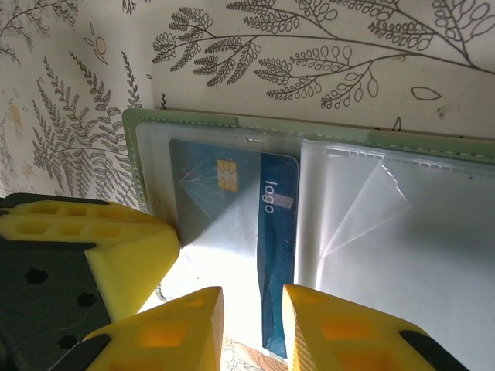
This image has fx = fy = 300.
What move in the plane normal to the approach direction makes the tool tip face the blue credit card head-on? Go 8 mm to the right and 10 mm up.
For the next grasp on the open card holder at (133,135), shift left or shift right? left
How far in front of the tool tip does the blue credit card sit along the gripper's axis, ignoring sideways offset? 17 mm or so.
